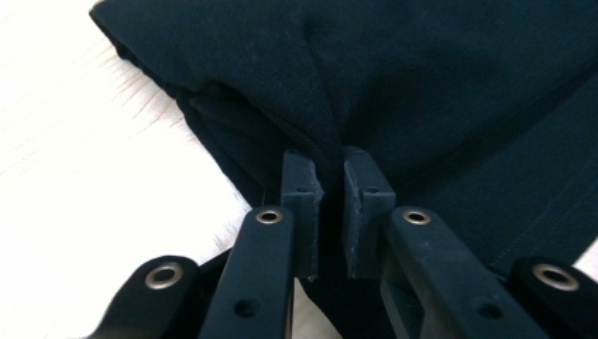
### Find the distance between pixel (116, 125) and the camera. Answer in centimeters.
13.8

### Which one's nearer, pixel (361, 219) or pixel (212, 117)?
pixel (361, 219)

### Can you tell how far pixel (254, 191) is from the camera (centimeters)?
10.5

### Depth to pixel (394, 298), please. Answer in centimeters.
7.3

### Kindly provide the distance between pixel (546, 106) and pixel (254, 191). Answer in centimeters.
12.0

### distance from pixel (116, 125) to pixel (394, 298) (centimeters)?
13.5

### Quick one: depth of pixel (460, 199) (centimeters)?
10.0

